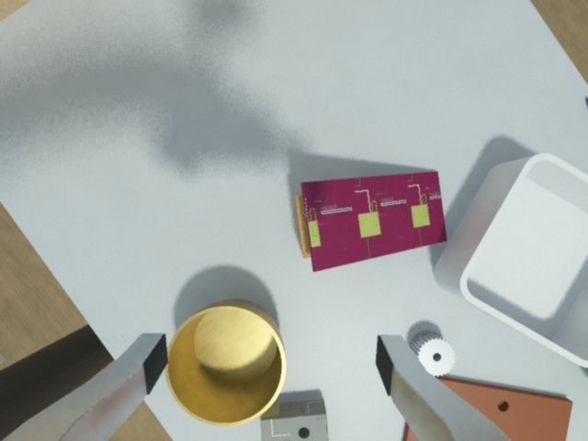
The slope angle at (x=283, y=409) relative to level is 90 deg.
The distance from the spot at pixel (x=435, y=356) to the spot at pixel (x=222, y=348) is 0.222 m.
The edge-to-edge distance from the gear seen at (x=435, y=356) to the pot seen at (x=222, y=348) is 0.134 m.
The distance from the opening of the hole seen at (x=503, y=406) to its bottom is 0.007 m.
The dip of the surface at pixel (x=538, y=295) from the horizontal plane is 0 deg.
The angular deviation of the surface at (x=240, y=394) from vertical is 11 deg.
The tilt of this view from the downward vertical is 1 deg.
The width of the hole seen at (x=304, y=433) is 0.012 m.
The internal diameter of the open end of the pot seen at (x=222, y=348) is 0.102 m.
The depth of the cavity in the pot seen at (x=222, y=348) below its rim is 0.052 m.
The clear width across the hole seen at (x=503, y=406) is 0.012 m.
